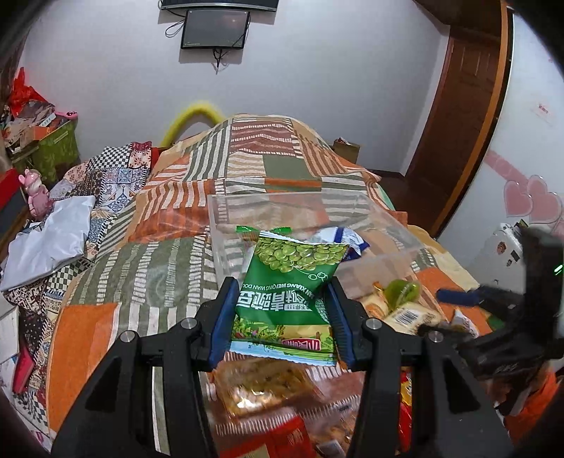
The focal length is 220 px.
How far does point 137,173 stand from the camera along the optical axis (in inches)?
28.47

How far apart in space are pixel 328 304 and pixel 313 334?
16 millimetres

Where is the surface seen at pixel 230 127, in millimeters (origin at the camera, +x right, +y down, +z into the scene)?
(-160, -304, 594)

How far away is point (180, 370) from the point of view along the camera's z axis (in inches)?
1.98

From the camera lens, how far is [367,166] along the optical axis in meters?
2.05

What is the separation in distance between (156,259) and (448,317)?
1.379 feet

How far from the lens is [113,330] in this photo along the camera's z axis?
158 mm

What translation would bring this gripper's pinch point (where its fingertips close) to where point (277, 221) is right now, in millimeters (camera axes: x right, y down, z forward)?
(-9, -46, 248)

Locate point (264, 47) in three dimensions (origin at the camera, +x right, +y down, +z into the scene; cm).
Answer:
(-12.1, -119.7, 106.3)

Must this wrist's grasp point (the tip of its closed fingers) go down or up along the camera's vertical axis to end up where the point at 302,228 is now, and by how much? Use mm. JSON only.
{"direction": "up", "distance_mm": 33}

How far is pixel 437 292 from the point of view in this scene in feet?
0.65

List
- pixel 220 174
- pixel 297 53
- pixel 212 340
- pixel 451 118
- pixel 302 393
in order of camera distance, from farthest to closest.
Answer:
pixel 451 118, pixel 297 53, pixel 220 174, pixel 302 393, pixel 212 340

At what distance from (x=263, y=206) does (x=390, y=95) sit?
191.9cm

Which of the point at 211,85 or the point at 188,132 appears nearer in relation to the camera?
the point at 211,85

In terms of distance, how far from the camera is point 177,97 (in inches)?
44.26

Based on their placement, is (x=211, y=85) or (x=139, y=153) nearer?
(x=139, y=153)

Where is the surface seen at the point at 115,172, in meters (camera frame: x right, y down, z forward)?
(-0.692, -0.227, 0.673)

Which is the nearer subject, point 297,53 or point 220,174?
point 220,174

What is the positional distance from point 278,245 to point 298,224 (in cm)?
25.9

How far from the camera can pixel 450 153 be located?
4.955 feet

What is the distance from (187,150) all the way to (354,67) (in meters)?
1.49

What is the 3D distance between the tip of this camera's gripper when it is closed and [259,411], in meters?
0.13

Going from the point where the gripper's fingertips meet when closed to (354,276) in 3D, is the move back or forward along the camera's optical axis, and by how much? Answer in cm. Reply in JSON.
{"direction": "forward", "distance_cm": 8.8}

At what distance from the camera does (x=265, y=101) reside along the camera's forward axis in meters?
1.36

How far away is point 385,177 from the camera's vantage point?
85.80 inches

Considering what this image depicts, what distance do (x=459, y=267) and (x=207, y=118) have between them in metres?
1.55

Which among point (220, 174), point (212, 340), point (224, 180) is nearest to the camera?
point (212, 340)
